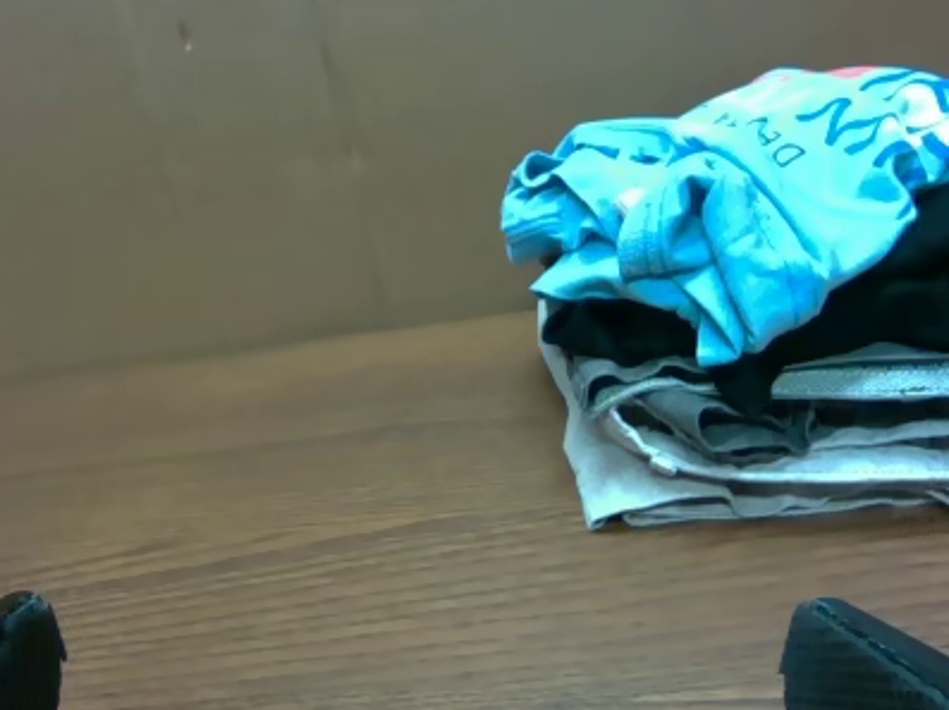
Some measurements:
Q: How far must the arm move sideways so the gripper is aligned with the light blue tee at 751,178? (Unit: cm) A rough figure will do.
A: right: 15 centimetres
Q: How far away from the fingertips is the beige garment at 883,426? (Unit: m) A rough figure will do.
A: approx. 0.33 metres
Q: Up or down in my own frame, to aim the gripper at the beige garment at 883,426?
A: down
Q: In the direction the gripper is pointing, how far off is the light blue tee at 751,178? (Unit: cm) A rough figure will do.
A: approx. 28 centimetres
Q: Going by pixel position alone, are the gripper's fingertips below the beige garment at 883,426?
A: yes
